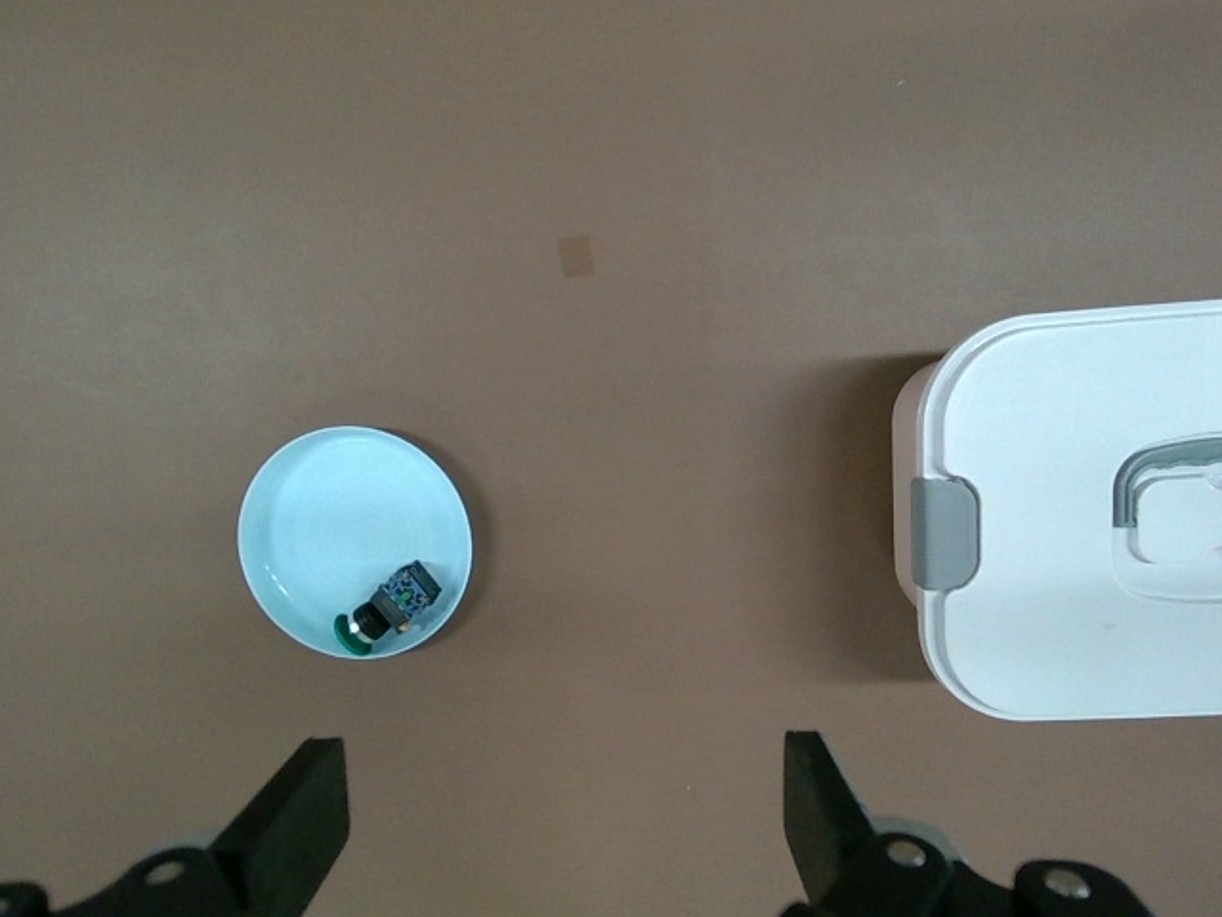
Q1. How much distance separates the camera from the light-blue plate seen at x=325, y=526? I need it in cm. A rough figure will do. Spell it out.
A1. Fifty-nine centimetres

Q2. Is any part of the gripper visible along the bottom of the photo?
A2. Yes, two black fingers.

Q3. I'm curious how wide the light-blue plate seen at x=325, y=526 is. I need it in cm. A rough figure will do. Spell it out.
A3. Nineteen centimetres

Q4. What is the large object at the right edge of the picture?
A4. It is a white storage box with a lid and a grey handle.

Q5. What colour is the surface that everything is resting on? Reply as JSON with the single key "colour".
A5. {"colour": "brown"}

